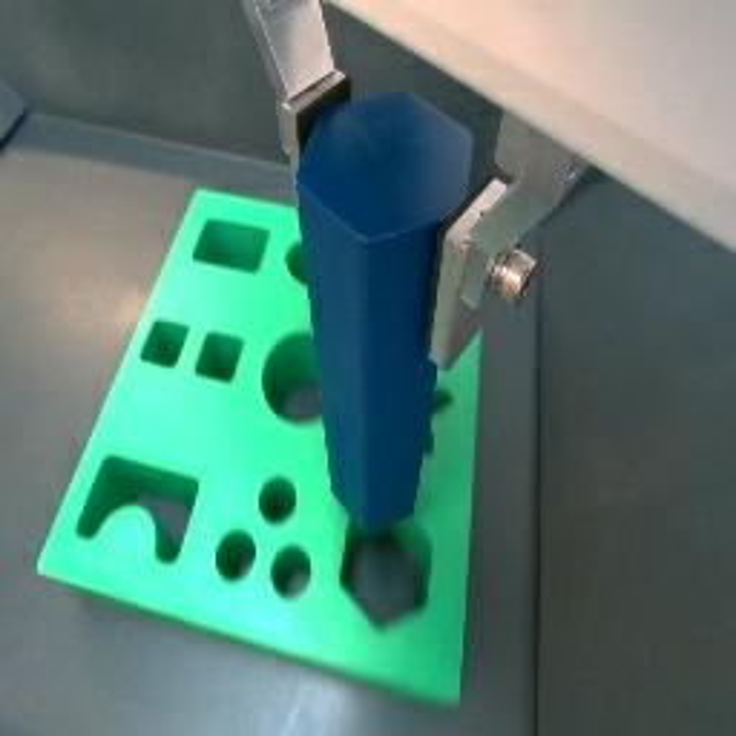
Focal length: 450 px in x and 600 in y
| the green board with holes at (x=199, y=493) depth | 25.9 cm. |
